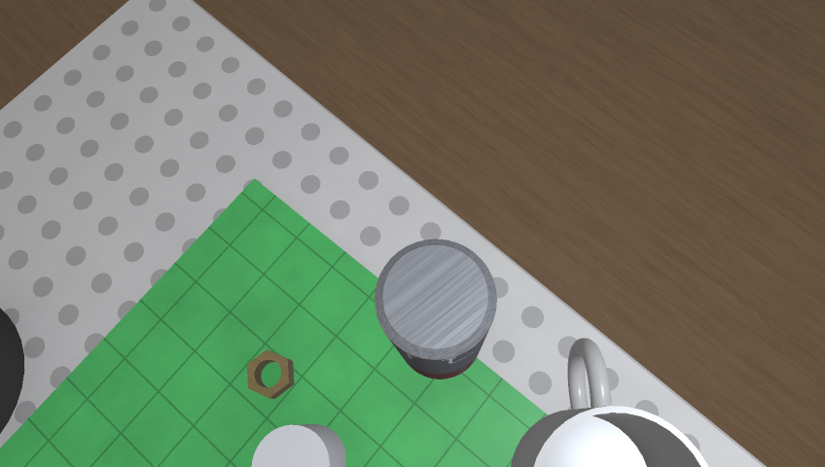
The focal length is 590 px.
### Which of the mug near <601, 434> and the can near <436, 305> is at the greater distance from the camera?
the mug

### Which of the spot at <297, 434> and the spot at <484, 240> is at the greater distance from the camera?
the spot at <484, 240>

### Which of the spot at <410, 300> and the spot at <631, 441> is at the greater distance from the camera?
the spot at <631, 441>

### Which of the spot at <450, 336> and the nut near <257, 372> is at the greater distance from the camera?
the nut near <257, 372>

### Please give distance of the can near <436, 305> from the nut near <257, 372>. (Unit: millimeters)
171 millimetres

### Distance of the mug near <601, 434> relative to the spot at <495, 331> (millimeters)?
87 millimetres

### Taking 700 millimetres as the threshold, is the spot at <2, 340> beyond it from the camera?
no

